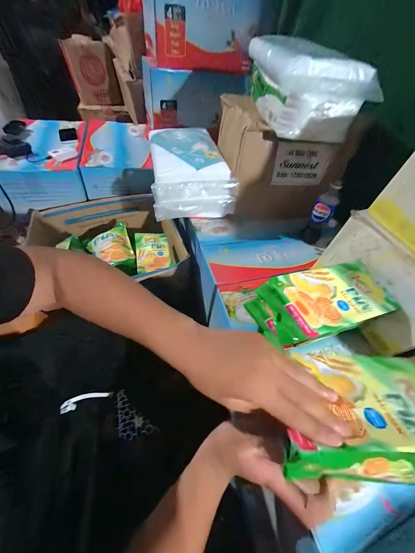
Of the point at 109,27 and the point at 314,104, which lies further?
the point at 109,27

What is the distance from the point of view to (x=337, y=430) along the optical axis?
204 mm

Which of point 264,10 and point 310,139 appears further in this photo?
point 264,10

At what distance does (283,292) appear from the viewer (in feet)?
1.158

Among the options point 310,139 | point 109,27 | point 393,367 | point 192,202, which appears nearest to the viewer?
point 393,367

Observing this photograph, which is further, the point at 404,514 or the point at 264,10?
the point at 264,10

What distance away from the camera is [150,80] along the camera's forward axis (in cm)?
98.8

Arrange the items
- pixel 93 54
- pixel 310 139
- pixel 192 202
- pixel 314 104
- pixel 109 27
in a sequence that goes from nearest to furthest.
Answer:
pixel 314 104 < pixel 310 139 < pixel 192 202 < pixel 109 27 < pixel 93 54

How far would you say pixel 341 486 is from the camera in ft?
1.061

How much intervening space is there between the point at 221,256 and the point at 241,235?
13.6cm

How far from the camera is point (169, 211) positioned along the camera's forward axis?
1.994ft

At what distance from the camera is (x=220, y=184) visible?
1.909 feet

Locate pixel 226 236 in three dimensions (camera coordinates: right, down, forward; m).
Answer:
(0.054, -0.124, 0.647)

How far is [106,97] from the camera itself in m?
1.304

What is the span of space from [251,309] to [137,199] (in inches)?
24.85

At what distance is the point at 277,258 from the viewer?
608 mm

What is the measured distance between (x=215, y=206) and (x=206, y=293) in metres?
0.257

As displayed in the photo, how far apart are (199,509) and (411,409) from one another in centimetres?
27.7

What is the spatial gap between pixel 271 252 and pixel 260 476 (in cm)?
48.5

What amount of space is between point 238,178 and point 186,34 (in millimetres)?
793

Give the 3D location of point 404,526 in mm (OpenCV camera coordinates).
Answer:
(269, 341, 312)

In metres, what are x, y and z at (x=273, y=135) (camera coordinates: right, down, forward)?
(0.158, -0.345, 0.515)

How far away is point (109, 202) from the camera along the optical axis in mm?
795
